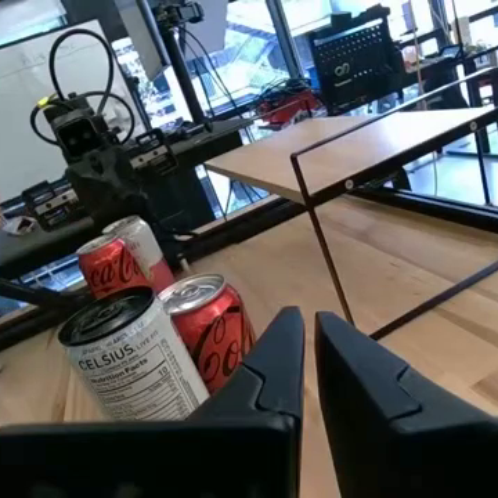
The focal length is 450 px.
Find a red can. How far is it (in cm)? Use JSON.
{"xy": [108, 264], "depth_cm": 54.0}
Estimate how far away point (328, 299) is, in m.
0.490
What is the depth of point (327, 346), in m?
0.089
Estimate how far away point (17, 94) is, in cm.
257.3
